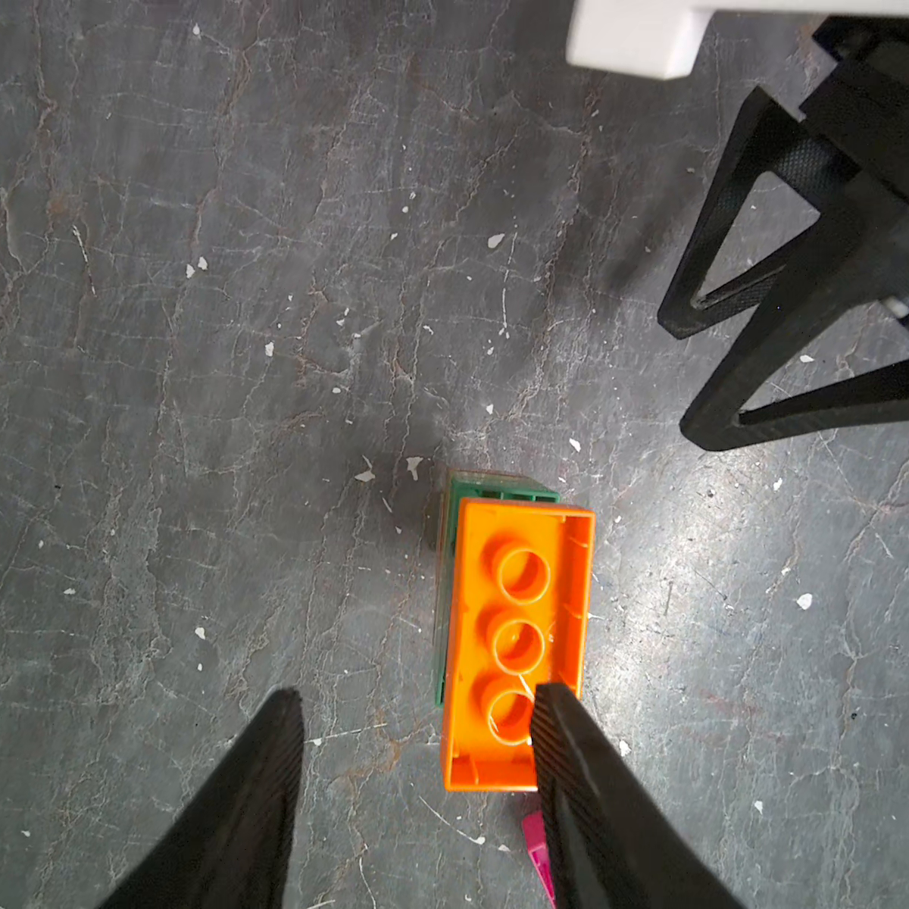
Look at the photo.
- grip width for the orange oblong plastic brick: 1.3 in.
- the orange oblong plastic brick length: 2.6 in.
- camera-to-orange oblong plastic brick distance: 4.8 in.
